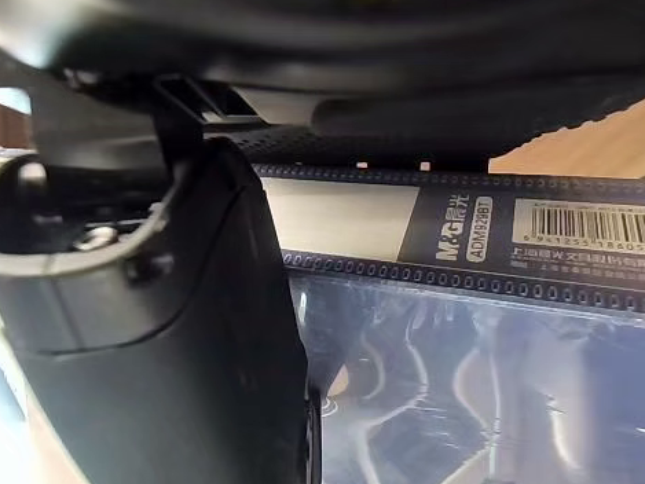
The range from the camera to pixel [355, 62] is 5.1 cm.
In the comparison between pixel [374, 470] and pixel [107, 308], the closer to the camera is pixel [107, 308].
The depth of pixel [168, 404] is 5.8 cm.
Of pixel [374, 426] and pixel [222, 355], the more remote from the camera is pixel [374, 426].
